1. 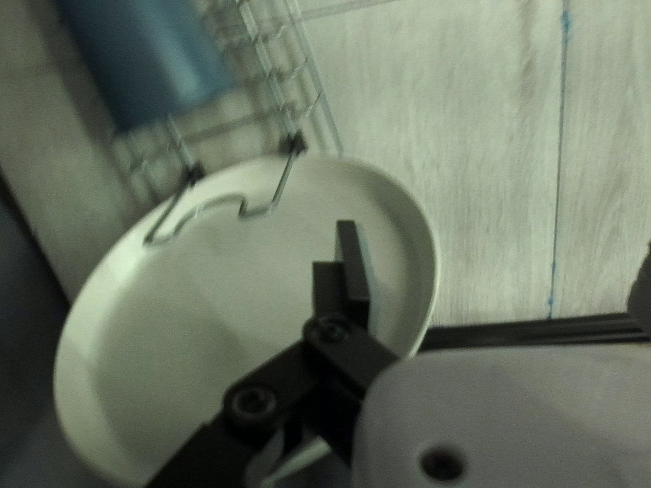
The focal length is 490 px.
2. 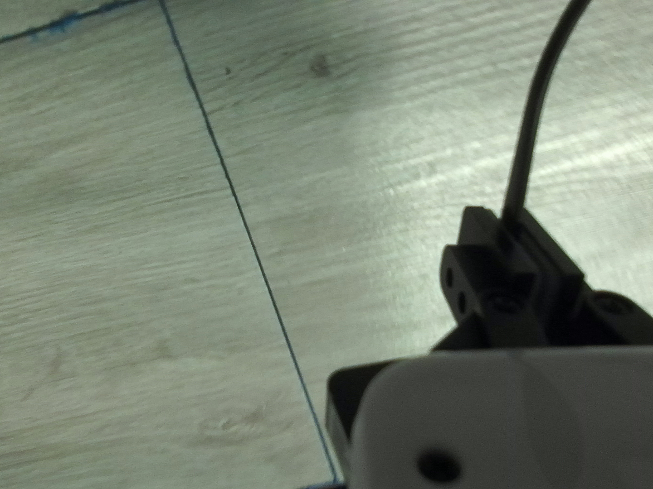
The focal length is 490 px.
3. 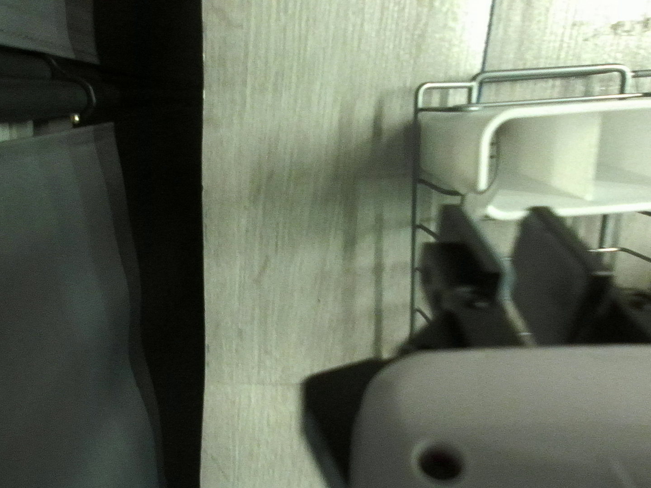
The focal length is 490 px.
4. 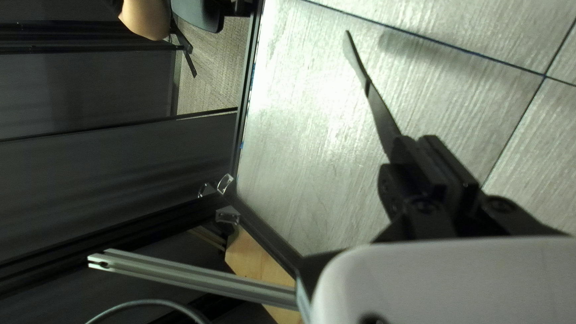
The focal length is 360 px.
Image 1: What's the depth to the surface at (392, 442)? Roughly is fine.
roughly 69 mm

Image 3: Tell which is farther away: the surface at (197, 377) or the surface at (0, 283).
the surface at (197, 377)

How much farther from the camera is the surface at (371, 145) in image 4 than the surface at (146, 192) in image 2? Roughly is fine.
163 mm

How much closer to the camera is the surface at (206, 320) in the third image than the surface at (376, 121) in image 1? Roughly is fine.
66 mm

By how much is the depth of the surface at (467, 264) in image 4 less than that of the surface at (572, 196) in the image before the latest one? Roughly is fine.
140 mm

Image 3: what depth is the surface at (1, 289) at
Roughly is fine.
roughly 198 mm

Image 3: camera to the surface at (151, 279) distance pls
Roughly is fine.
roughly 333 mm

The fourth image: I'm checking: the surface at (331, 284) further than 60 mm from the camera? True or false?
true

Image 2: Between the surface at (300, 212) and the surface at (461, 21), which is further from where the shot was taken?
the surface at (300, 212)

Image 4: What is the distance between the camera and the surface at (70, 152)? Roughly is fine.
roughly 1197 mm

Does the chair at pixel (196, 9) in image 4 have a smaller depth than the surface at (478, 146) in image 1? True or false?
false

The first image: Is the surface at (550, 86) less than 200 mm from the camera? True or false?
false

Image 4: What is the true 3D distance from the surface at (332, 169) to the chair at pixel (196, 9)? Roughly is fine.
roughly 692 mm

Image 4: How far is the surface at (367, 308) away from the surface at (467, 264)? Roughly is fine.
roughly 25 mm

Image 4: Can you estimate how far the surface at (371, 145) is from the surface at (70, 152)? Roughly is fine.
roughly 1171 mm

